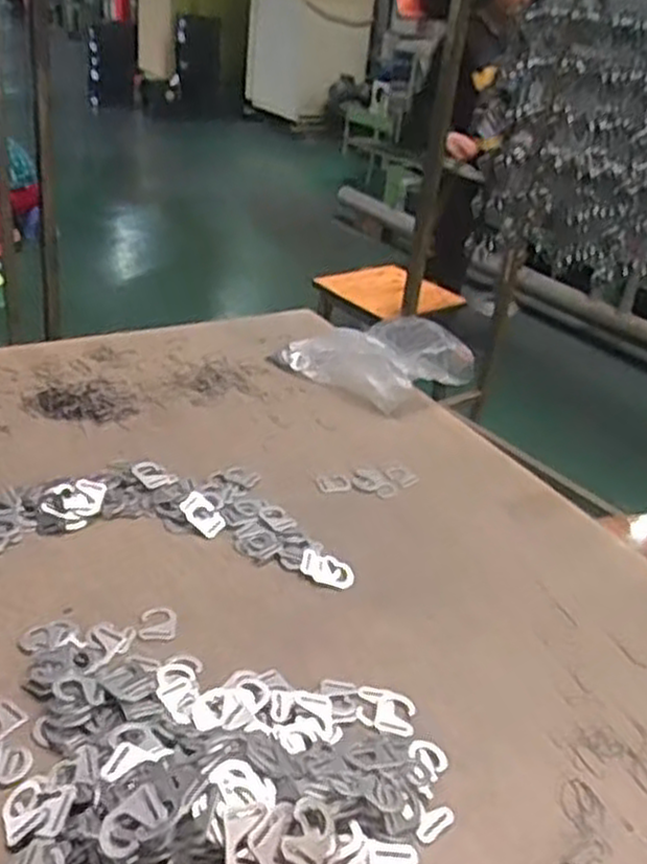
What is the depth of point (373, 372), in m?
1.234
